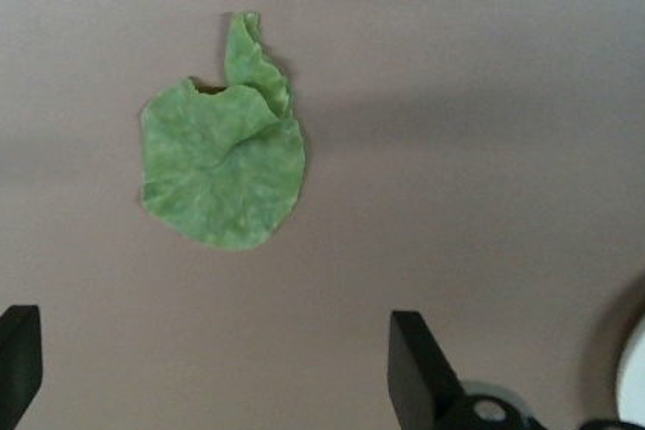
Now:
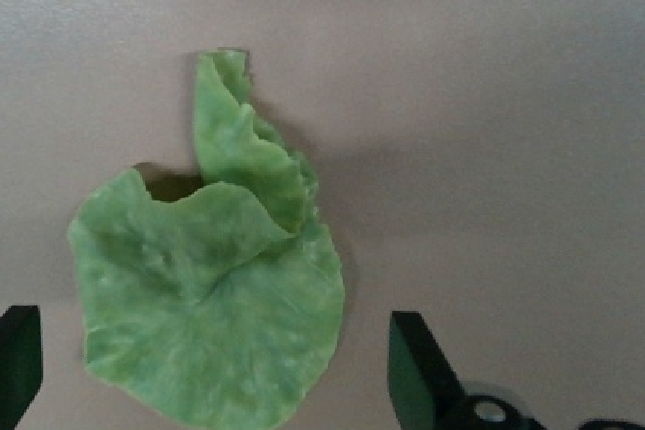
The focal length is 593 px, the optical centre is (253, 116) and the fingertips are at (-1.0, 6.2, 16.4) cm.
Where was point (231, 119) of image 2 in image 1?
[247, 52]
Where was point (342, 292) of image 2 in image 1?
[303, 161]
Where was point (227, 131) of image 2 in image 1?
[245, 59]
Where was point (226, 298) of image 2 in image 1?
[233, 163]
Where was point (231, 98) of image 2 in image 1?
[249, 39]
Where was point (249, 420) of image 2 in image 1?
[240, 241]
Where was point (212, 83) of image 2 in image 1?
[240, 29]
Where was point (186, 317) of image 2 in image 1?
[208, 174]
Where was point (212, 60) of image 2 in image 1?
[242, 16]
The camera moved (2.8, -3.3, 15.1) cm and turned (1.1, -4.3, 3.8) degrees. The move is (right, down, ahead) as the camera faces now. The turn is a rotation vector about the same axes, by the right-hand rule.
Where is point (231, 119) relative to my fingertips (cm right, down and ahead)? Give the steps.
Same point in image 1: (247, 52)
Lens distortion: small
Without the rotation = (247, 52) rotated by (-1.1, 4.3, -3.8) degrees = (288, 62)
Shift in x = 288 − 231 = 57 px
Pixels from centre = 288 − 253 = 35 px
Depth = (focal length × move right − pixels from centre × move ahead) ÷ shift = (593 × 2.8 − 35 × 15.1) ÷ 57 = (1660.4 − 528.5) ÷ 57 = 1131.9 ÷ 57 = 19.9 cm
Right of the camera = (x − centre x) × depth ÷ focal length = (231 − 253) × 19.9 ÷ 593 = -0.7 cm
Down from the camera = (y − centre y) × depth ÷ focal length = (119 − 116) × 19.9 ÷ 593 = 0.1 cm
From the fingertips = (right, down, depth) − fingertips = (-0.7, 0.1, 19.9) − (-1.0, 6.2, 16.4) = (0.3, -6.1, 3.5) cm
Between the fingers? no
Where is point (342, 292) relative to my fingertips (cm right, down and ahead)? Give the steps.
Same point in image 1: (303, 161)
Lens distortion: small
Without the rotation = (303, 161) rotated by (-1.1, 4.3, -3.8) degrees = (352, 168)
Shift in y = 168 − 292 = -124 px
Pixels from centre = 168 − 116 = 52 px
Depth = (focal length × move down − pixels from centre × move ahead) ÷ shift = (593 × (-3.3) − 52 × 15.1) ÷ (-124) = (-1956.9 − 785.2) ÷ (-124) = -2742.1 ÷ (-124) = 22.1 cm
Right of the camera = (x − centre x) × depth ÷ focal length = (342 − 253) × 22.1 ÷ 593 = 3.3 cm
Down from the camera = (y − centre y) × depth ÷ focal length = (292 − 116) × 22.1 ÷ 593 = 6.6 cm
From the fingertips = (right, down, depth) − fingertips = (3.3, 6.6, 22.1) − (-1.0, 6.2, 16.4) = (4.3, 0.4, 5.7) cm
Between the fingers? no
